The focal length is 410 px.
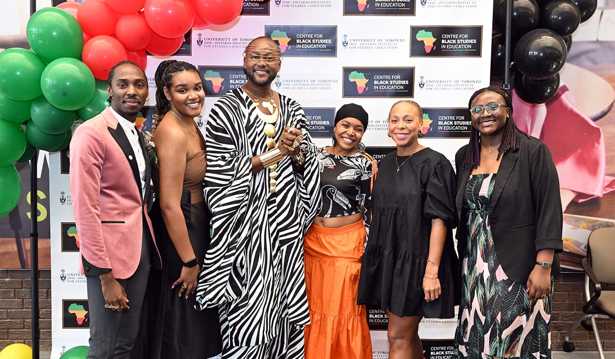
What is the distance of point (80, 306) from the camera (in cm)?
362

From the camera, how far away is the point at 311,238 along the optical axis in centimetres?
284

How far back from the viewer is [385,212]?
261 cm

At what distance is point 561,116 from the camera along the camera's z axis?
3.81 metres

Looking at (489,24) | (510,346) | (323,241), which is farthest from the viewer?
(489,24)

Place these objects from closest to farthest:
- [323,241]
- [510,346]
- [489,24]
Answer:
[510,346]
[323,241]
[489,24]

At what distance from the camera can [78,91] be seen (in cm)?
241

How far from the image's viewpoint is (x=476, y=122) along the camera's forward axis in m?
2.43

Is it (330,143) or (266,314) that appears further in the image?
(330,143)

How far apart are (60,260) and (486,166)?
11.4 feet

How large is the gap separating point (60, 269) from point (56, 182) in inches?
29.9

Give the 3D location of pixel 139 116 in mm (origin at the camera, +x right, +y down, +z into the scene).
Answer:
(-1213, -457, 2967)

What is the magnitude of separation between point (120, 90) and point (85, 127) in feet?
0.88

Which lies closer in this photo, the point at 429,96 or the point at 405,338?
the point at 405,338

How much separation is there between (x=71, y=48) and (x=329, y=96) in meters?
1.97

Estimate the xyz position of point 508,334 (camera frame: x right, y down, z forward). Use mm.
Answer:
(1108, 855, 2268)

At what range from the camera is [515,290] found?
226 centimetres

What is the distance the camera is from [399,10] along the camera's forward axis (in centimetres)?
353

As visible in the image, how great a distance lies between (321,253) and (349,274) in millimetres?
234

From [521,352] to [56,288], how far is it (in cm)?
361

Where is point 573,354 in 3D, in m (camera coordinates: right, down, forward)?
(2.55, 1.69, 3.95)

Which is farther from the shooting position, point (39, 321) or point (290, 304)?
point (39, 321)

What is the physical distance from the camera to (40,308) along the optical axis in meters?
3.91
